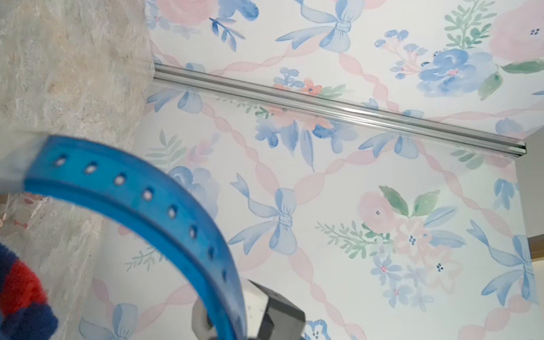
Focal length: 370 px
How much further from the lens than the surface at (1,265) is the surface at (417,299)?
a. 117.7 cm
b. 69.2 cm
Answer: b. 69.2 cm
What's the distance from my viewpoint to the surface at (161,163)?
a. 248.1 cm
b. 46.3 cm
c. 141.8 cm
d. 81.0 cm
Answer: d. 81.0 cm
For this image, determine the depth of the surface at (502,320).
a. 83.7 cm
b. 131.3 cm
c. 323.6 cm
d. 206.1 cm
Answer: a. 83.7 cm
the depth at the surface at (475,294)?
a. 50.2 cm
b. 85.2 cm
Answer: b. 85.2 cm
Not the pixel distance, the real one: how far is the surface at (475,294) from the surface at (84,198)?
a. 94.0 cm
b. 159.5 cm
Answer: a. 94.0 cm
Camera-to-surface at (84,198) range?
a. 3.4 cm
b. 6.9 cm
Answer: b. 6.9 cm
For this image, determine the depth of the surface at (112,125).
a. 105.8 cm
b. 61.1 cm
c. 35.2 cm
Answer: b. 61.1 cm
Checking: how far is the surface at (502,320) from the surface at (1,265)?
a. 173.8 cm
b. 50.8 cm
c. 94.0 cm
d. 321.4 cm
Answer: c. 94.0 cm
